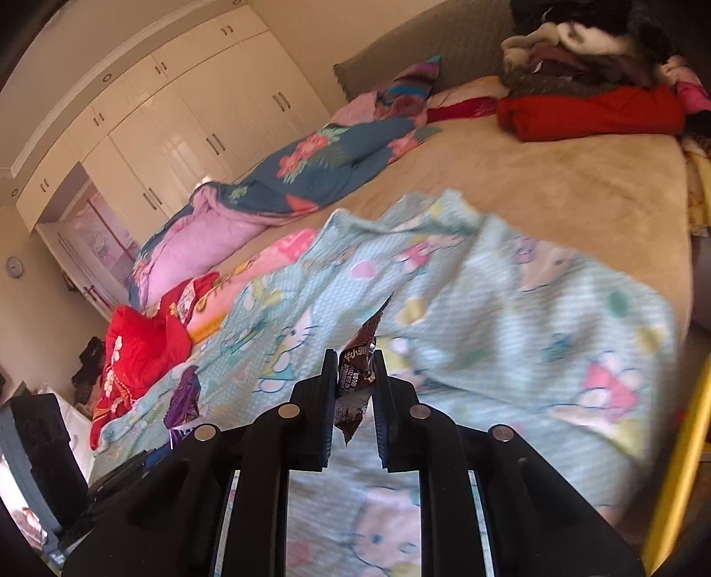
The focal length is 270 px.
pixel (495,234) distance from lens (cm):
26.9
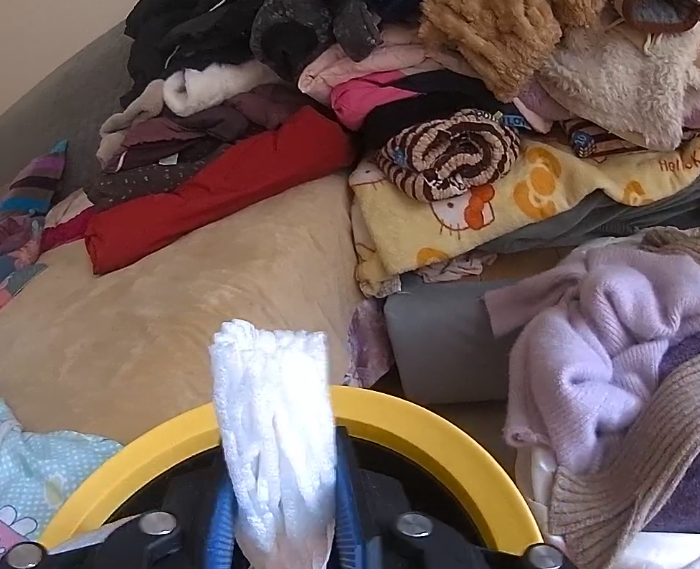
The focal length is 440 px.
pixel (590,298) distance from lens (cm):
38.8
